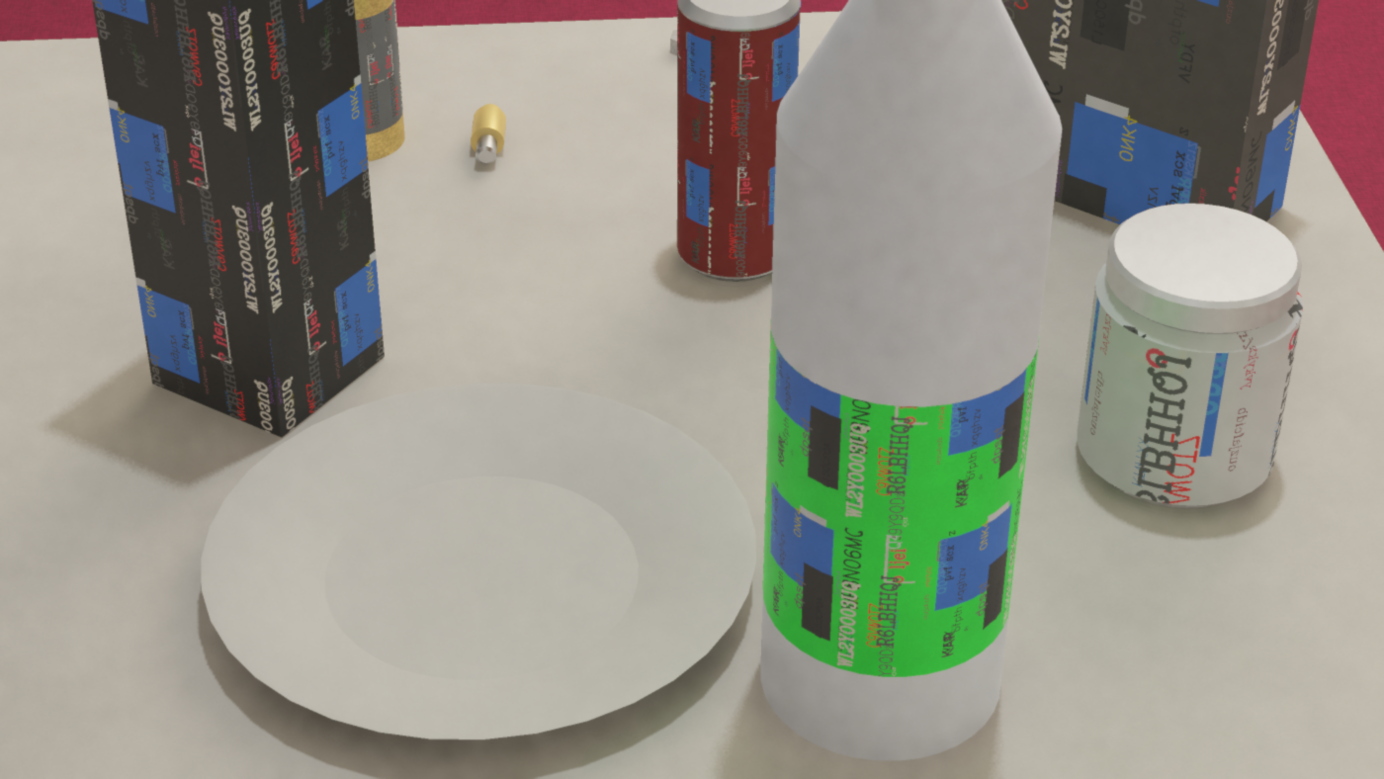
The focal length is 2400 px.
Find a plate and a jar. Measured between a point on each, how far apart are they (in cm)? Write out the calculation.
Plate: pixel (478, 561), depth ≈ 92.5 cm
Jar: pixel (1189, 355), depth ≈ 91.0 cm
Gap in the image plane ≈ 28.2 cm
Depth gap = 92.5 − 91.0 = 1.5 cm
Straight-line distance = √(gap in the image plane² + depth gap²) = √(28.2² + 1.5²) = 28.2 cm
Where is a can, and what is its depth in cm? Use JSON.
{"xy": [731, 129], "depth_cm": 104.0}
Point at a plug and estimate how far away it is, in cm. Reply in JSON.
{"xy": [487, 132], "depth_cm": 117.2}
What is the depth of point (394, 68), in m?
1.161
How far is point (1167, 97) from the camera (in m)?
1.080
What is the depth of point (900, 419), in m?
0.756
